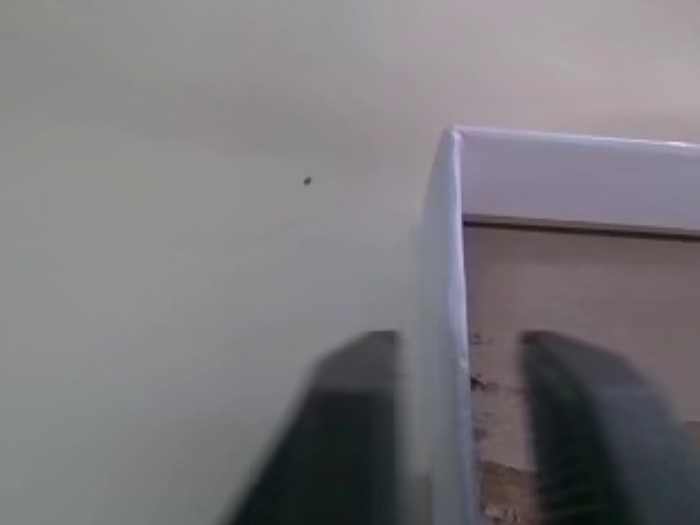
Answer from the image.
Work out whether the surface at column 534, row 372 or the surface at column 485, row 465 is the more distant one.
the surface at column 485, row 465
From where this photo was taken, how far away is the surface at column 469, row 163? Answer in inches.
4.8 inches
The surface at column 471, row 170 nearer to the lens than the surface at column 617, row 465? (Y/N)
N
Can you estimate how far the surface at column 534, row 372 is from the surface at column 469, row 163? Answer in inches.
1.7 inches
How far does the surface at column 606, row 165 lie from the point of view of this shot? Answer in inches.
4.9 inches
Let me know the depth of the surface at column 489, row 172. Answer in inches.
4.9 inches
